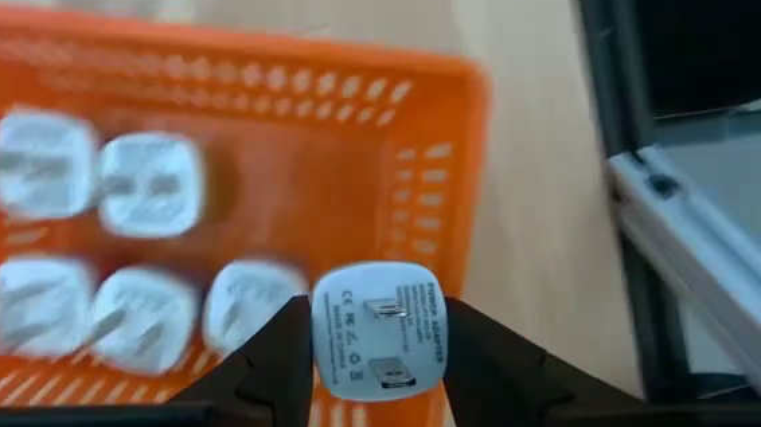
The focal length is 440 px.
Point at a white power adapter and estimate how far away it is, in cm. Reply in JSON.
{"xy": [379, 308], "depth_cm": 9.2}
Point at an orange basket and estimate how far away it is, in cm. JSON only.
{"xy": [338, 125], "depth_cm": 15.6}
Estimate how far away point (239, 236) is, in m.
0.159
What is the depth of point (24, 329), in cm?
12.6
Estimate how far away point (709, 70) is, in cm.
16.0
